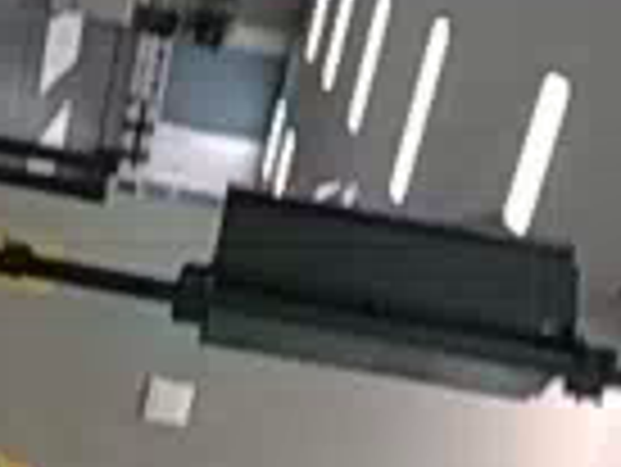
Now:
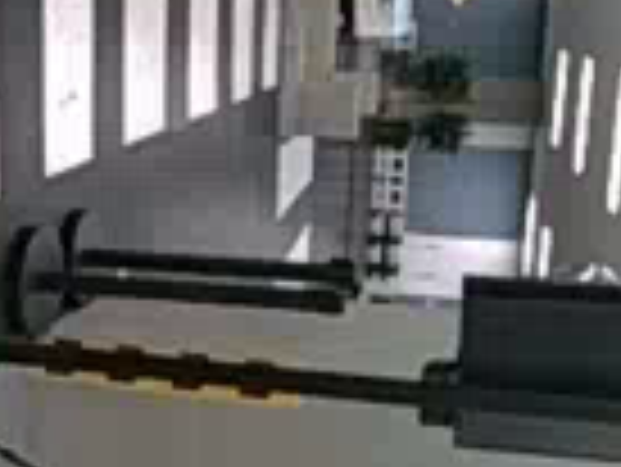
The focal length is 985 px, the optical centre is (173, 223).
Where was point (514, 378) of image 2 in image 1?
[263, 286]
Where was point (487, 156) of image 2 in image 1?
[245, 57]
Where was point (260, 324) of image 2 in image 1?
[17, 204]
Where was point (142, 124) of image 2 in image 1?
out of view
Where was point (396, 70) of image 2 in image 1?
out of view
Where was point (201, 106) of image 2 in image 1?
out of view
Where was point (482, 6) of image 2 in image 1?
out of view
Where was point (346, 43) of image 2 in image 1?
out of view
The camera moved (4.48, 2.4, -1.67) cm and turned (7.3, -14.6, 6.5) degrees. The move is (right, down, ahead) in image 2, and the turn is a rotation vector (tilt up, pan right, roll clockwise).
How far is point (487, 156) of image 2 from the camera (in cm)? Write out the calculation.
Match in image 1: (245, 57)
Lens distortion: small
Corrected for the turn = (245, 57) rotated by (-7.3, 14.6, -6.5) degrees = (491, 157)
Disparity in x = 491 − 487 = 4 px, too small to triangulate
Depth by eye ≈ 1098.0 cm
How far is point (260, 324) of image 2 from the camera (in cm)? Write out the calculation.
Match in image 1: (17, 204)
Lens distortion: small
Corrected for the turn = (17, 204) rotated by (-7.3, 14.6, -6.5) degrees = (275, 334)
Disparity in x = 275 − 260 = 15 px
Pixels from centre = 275 − 173 = 102 px
Depth = (focal length × move right − pixels from centre × move ahead) ÷ disparity = (985 × 4.48 − 102 × (-1.67)) ÷ 15 = (4412.8 − (-170.34)) ÷ 15 = 4583.14 ÷ 15 = 305.5 cm
